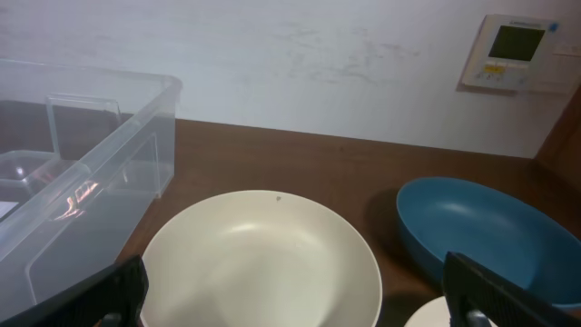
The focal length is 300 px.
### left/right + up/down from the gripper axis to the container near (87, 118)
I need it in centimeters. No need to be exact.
28 cm to the left, then 4 cm down.

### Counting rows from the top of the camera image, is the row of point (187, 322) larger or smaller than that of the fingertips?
Larger.

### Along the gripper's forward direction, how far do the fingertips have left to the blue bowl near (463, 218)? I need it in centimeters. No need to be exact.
Approx. 27 cm.

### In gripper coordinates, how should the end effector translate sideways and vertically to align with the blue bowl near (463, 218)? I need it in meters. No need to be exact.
0.24 m to the right, then 0.17 m down.

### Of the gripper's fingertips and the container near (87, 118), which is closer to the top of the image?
The container near (87, 118).

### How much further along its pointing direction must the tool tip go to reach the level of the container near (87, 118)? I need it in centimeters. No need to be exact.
Approx. 33 cm.

